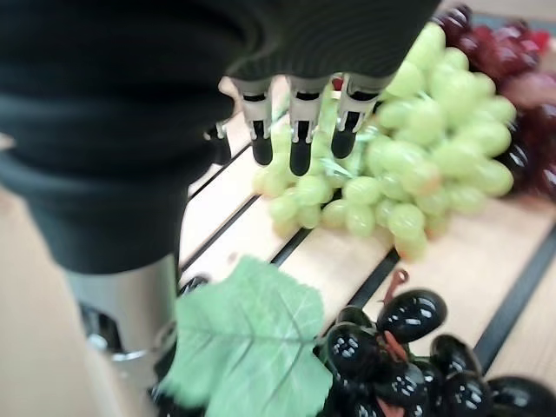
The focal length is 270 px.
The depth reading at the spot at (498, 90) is 7 inches.
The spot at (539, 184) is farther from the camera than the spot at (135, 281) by 4 inches.
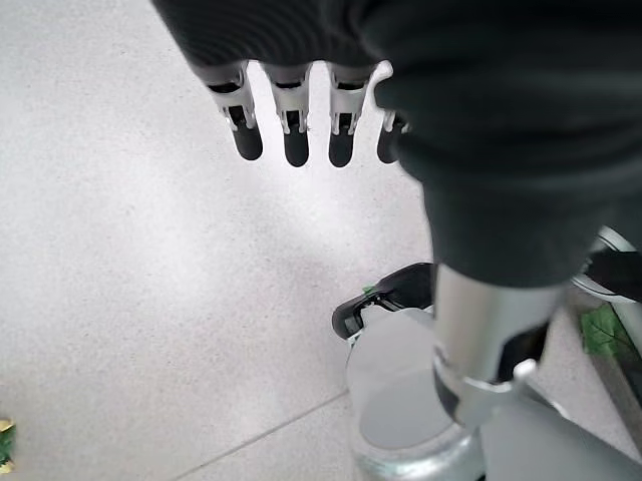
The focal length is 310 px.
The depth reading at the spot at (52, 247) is 20 inches.
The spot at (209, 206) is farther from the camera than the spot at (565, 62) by 19 inches.
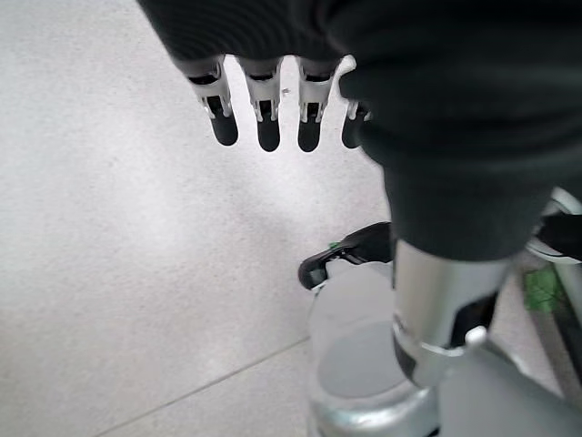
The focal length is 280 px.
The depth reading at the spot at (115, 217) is 19 inches.
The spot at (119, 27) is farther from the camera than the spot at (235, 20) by 18 inches.
